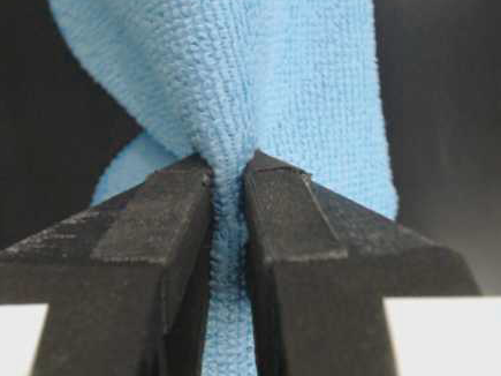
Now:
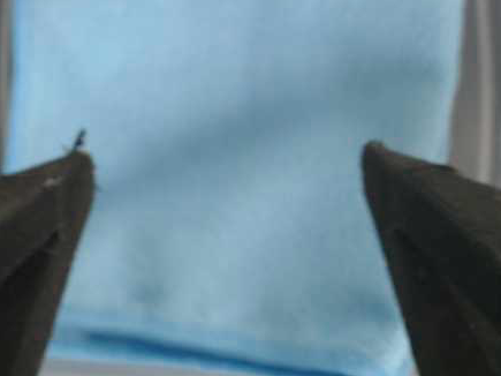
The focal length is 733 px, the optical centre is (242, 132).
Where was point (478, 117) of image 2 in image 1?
out of view
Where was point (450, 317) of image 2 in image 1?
on the gripper
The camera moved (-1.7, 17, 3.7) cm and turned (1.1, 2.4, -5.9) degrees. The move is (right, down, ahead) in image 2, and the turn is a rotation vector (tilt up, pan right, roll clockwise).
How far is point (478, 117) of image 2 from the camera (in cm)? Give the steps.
Match in image 1: out of view, so can't triangulate
Depth by eye ≈ 25.8 cm
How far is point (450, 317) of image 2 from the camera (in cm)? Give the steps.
Match in image 1: it moves with the camera, so can't triangulate
Depth by eye ≈ 12.2 cm
